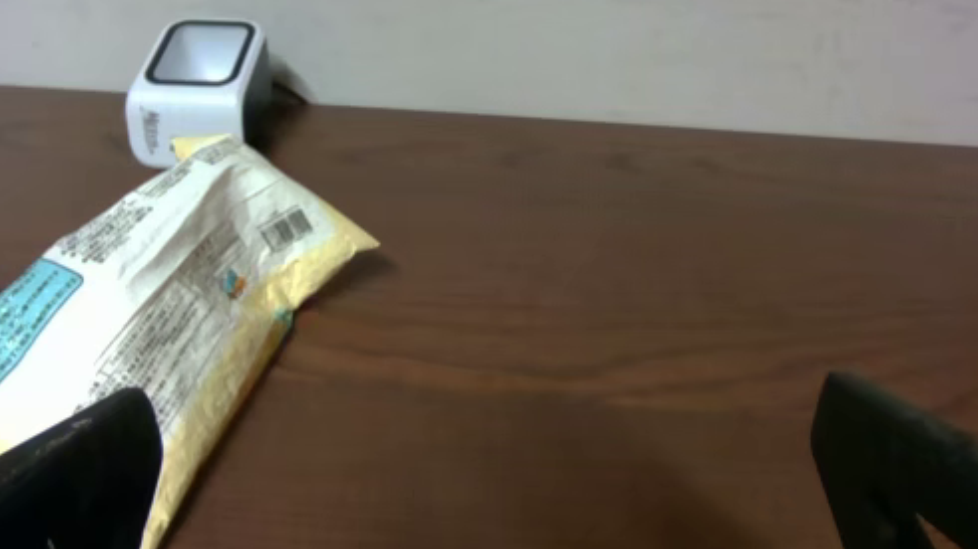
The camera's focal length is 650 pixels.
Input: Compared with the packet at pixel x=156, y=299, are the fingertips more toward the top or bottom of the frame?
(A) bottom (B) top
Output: (A)
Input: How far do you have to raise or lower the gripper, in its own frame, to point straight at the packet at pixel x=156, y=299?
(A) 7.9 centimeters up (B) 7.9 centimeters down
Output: (B)
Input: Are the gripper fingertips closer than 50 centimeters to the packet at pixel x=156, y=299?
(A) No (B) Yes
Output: (B)
